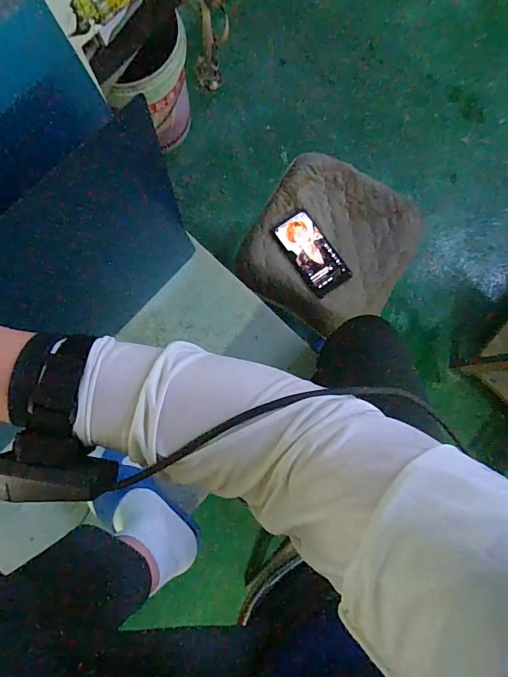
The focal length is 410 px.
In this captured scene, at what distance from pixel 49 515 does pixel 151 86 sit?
3.033 ft

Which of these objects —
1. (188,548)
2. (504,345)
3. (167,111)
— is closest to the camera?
(188,548)

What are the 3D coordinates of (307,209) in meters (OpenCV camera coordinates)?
(0.106, -0.256, 0.811)

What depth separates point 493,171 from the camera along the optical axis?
1354mm

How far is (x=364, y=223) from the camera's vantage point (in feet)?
2.69

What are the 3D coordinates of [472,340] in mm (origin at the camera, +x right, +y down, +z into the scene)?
(694, 5, 1307)

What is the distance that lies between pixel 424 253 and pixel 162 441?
1.33m

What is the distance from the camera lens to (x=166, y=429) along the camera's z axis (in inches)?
9.45

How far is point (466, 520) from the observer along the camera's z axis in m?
0.16

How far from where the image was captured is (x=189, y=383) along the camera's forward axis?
246mm

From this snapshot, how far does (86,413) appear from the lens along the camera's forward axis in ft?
0.80

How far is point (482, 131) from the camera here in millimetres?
1352

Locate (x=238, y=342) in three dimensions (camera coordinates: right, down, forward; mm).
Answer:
(-26, 7, 716)

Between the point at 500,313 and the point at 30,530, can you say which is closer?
the point at 30,530

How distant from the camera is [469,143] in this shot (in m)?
1.36

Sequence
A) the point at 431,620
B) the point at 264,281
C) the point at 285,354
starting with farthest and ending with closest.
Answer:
the point at 264,281 → the point at 285,354 → the point at 431,620

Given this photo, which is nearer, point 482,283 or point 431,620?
point 431,620

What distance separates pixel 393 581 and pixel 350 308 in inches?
25.31

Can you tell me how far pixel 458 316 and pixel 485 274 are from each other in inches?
6.49

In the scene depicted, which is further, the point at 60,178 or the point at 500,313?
the point at 500,313

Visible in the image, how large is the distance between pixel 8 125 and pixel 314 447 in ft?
1.37

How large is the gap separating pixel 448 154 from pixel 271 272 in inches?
38.69

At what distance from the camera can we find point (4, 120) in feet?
1.29
